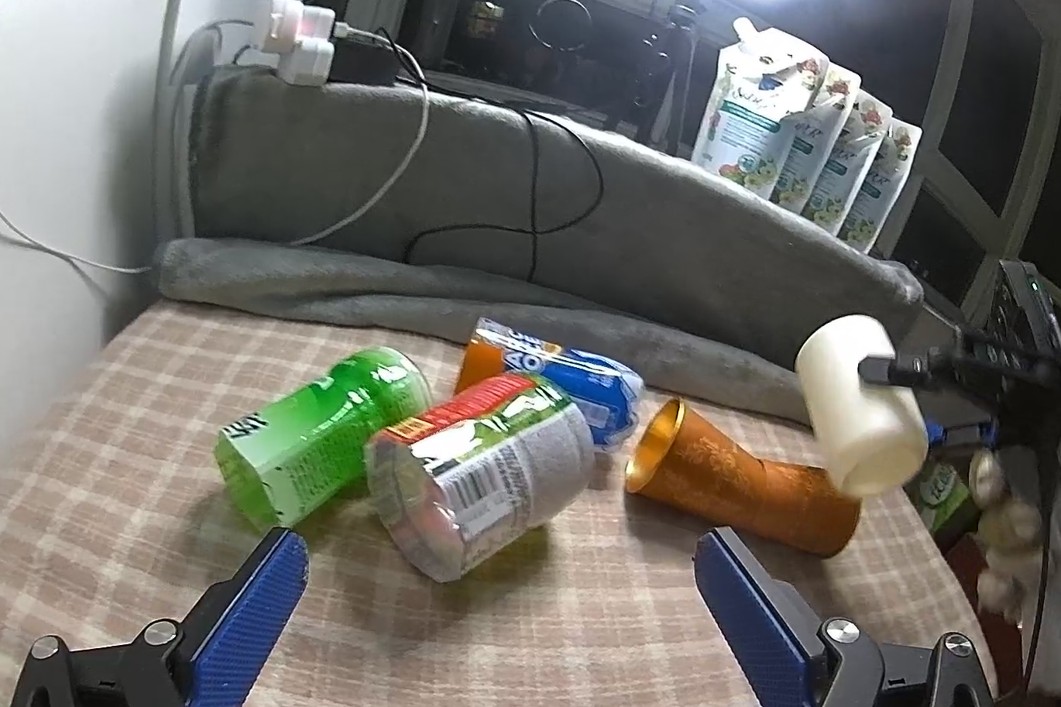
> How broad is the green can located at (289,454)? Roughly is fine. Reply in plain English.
2 inches wide.
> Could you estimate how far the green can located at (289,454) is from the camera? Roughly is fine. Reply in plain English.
Around 8 inches.
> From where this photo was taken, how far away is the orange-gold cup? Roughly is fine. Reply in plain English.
Roughly 11 inches from the viewpoint.
